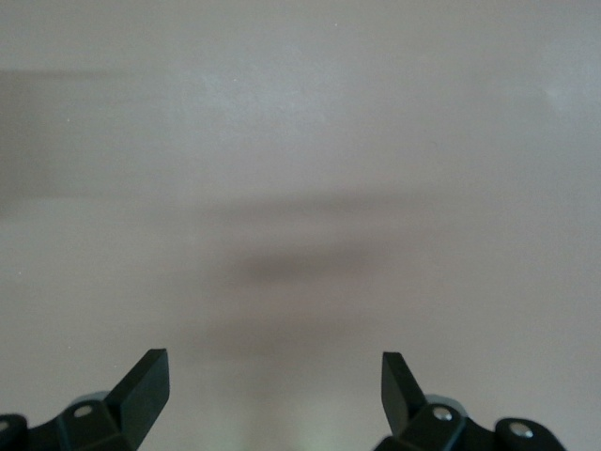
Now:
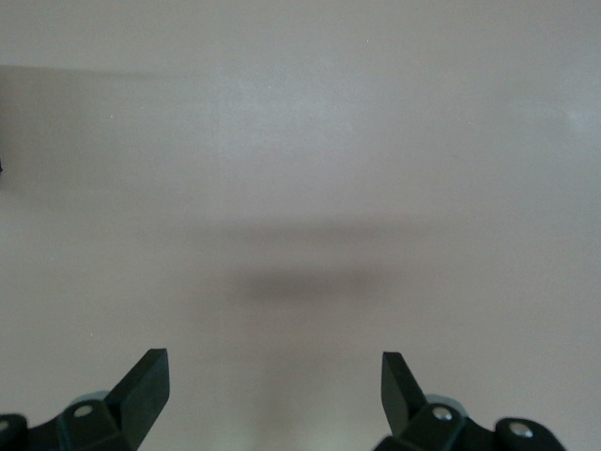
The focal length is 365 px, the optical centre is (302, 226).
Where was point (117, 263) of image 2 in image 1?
[90, 272]
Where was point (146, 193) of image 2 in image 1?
[114, 198]
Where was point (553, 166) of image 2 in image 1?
[534, 148]
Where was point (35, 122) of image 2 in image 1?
out of view
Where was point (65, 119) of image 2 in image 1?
[18, 125]
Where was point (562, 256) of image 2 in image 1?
[545, 239]
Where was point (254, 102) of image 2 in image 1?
[220, 97]
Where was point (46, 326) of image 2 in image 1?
[22, 341]
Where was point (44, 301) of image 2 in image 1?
[17, 315]
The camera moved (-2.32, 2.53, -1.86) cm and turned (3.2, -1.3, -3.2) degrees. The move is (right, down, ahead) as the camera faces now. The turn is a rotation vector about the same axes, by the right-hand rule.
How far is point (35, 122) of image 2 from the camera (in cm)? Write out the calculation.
Same point in image 1: out of view, so can't triangulate
Depth by eye ≈ 54.1 cm
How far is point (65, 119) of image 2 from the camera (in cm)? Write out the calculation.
Same point in image 1: (18, 125)
Lens distortion: small
Without the rotation = (18, 125) rotated by (-3.2, 1.3, 3.2) degrees = (40, 133)
Disparity in x = 40 - 65 = -25 px
Pixels from centre = 40 - 302 = -262 px
Depth = (focal length * move right - pixels from centre * move ahead) / disparity = (365 * (-2.32) - (-262) * (-1.86)) / (-25) = (-846.8 - 487.32) / (-25) = -1334.12 / (-25) = 53.4 cm
